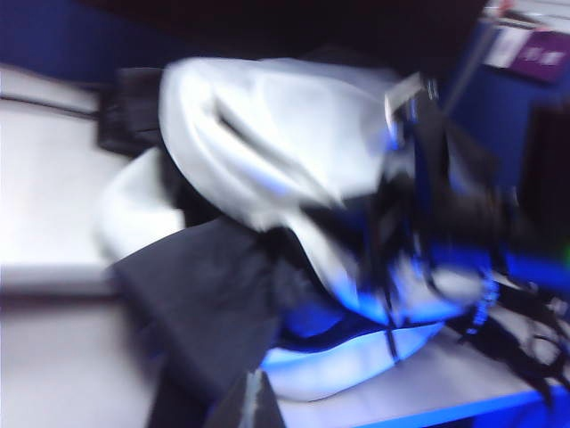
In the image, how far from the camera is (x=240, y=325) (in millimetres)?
269

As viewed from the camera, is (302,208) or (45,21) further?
(45,21)

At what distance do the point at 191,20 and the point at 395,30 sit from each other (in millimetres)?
318

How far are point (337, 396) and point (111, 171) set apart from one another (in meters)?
0.31

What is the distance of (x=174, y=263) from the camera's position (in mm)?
265

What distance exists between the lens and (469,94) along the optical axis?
0.93 m

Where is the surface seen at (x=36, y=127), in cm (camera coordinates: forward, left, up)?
(44.1, 27.8, 9.6)

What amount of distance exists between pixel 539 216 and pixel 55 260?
0.31 metres

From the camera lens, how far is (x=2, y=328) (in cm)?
27.5

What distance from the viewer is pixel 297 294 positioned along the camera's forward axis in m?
0.28

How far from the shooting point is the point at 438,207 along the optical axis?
0.865 feet

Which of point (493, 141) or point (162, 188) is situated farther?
point (493, 141)

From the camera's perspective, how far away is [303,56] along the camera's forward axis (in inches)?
20.84

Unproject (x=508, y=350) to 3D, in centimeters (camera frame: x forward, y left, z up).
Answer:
(49.7, -26.3, -16.6)

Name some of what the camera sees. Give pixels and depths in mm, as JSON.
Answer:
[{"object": "backpack", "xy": [268, 134], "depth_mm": 306}, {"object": "dark gray clothes", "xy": [206, 285], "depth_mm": 267}]

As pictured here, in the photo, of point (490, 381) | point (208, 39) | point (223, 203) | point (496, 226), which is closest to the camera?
point (496, 226)

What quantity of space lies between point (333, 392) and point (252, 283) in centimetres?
11.9

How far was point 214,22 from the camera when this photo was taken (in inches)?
21.14
